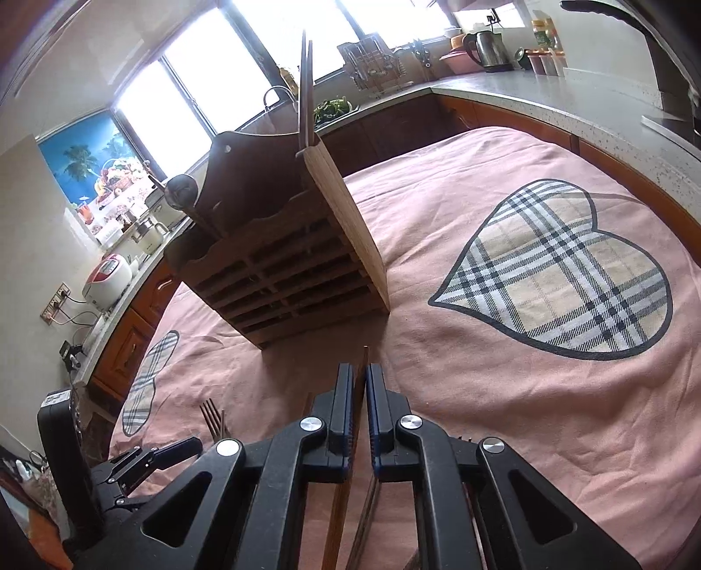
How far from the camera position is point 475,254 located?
209mm

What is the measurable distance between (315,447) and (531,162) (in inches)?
14.14

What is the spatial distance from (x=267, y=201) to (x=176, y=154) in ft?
7.79

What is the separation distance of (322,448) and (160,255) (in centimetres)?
139.0

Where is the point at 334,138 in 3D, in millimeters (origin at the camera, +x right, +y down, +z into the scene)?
(-100, -730, 1054)

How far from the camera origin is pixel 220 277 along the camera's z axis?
0.625ft

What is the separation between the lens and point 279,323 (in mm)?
228

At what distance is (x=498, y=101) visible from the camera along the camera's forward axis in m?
0.39

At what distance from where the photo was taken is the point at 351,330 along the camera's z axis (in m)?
0.22

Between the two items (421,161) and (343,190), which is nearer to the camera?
(343,190)

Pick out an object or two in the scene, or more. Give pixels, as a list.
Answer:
- kettle (489, 48)
- brown chopstick (362, 373)
- sink (293, 97)
- rice cooker (107, 276)

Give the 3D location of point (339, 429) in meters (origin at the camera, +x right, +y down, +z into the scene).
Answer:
(-0.005, 0.040, 0.078)

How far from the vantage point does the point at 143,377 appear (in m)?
0.35

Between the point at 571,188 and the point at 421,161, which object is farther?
the point at 421,161

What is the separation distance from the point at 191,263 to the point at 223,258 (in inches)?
1.26

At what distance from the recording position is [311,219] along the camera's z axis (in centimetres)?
15.7

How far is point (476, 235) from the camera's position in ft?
0.73

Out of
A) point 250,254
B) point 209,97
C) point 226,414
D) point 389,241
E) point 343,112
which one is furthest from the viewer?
point 209,97
